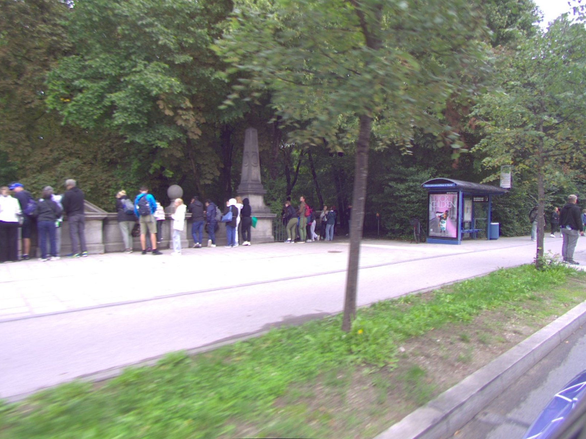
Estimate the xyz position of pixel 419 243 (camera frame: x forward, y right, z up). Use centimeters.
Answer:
(1500, 511, -92)

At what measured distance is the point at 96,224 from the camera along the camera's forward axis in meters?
9.50

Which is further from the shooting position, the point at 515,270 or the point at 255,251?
the point at 255,251

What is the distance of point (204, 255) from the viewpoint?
9686 mm

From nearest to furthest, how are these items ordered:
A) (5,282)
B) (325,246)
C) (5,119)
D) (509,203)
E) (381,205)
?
(5,282)
(325,246)
(5,119)
(381,205)
(509,203)

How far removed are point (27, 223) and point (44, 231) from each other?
1.65 ft

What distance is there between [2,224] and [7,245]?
56 cm

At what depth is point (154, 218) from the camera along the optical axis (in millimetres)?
9781

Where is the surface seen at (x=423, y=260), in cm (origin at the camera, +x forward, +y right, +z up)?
(910, 318, -97)

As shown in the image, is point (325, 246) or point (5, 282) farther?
point (325, 246)

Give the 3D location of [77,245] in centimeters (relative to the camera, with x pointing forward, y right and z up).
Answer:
(915, -559, -66)

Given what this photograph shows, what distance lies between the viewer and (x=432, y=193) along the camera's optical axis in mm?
17157

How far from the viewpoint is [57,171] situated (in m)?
13.7

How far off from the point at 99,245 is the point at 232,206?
4.03 meters

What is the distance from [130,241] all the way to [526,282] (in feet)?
30.5

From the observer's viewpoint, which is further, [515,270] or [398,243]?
[398,243]

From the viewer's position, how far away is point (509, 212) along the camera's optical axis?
21.5 meters

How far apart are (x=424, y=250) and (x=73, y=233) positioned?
9986 mm

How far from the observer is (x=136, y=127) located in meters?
10.6

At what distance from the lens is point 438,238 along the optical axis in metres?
15.6

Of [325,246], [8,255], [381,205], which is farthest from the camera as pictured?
[381,205]

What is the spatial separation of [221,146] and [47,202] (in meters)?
10.6

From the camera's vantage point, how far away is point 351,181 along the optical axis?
75.3ft
